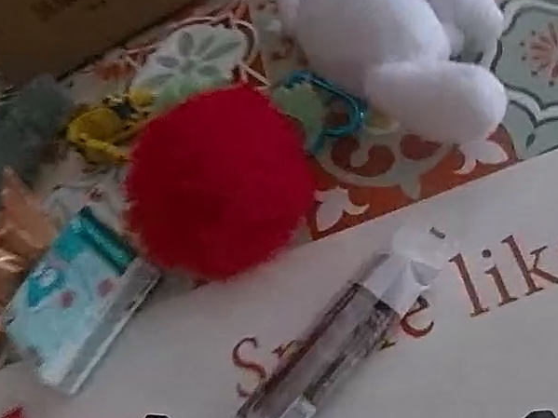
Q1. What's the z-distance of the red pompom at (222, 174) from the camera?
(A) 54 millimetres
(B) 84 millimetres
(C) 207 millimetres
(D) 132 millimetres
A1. C

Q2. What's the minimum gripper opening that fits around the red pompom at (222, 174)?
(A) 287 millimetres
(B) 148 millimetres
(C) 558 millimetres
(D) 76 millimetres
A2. D

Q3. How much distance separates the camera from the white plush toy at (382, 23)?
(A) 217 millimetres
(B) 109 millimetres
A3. A

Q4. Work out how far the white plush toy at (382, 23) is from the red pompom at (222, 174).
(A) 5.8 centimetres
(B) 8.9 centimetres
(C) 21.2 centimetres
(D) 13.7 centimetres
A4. B

